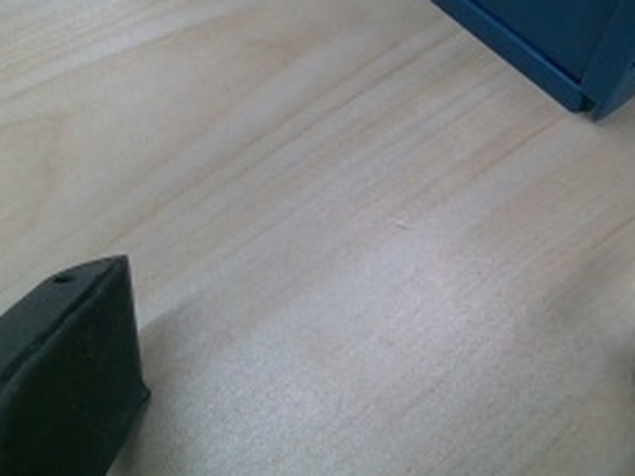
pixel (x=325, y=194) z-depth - 12.0 centimetres
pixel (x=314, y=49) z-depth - 14.0 centimetres
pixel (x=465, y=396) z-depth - 10.0 centimetres
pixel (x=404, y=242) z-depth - 11.5 centimetres
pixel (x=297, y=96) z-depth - 13.3 centimetres
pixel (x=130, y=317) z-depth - 8.9 centimetres
